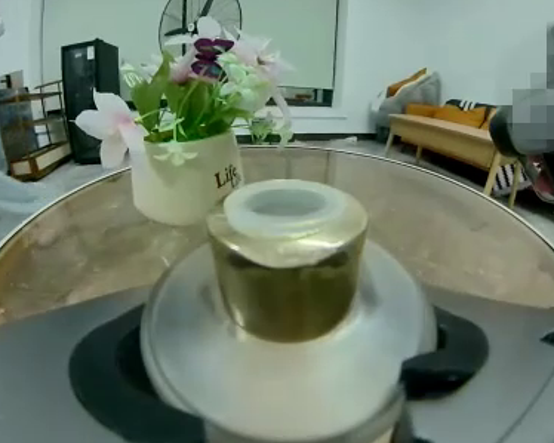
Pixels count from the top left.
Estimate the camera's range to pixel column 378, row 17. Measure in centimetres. 176 centimetres
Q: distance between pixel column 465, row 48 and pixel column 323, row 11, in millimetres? 1682 millimetres
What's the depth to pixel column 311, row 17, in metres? 1.82 metres
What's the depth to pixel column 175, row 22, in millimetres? 1221 millimetres
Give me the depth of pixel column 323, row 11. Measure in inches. 71 inches
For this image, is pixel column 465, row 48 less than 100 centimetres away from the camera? no
